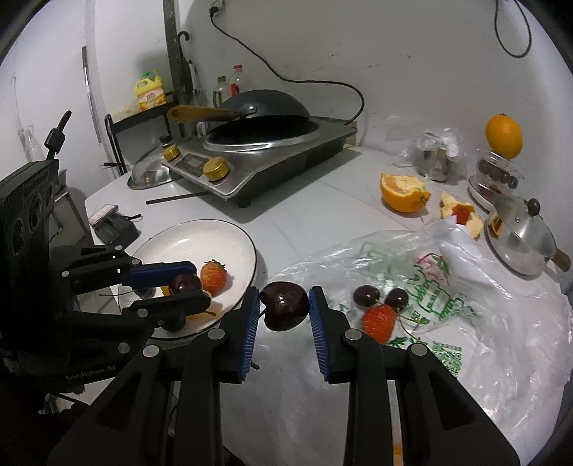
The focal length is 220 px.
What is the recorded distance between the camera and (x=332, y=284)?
0.23 m

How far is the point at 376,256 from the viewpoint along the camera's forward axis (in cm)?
21.8

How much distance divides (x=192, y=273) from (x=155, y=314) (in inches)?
2.04

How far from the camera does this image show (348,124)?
57.6 centimetres

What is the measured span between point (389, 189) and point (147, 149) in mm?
1256

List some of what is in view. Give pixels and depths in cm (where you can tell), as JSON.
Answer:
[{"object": "plastic bag", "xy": [465, 322]}, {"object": "lidded pot", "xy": [519, 240]}, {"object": "plate", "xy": [222, 236], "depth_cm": 29.7}, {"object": "strawberry", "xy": [379, 322], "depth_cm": 17.7}]

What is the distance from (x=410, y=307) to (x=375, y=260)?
0.228 feet

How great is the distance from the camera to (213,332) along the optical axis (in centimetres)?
7.8

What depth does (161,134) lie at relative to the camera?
104.0cm

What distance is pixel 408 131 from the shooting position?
48.7cm

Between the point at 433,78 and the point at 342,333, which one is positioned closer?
the point at 342,333

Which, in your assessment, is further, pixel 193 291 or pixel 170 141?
pixel 170 141

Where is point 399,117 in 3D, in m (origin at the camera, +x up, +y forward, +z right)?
(0.321, 0.481, 0.316)

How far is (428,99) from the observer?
39.7 cm

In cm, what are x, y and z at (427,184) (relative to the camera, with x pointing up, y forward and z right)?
(11.6, 42.0, 33.1)

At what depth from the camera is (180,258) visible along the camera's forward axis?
283mm

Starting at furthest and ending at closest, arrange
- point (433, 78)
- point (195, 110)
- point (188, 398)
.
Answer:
1. point (433, 78)
2. point (195, 110)
3. point (188, 398)

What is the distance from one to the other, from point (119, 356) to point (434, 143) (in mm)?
562
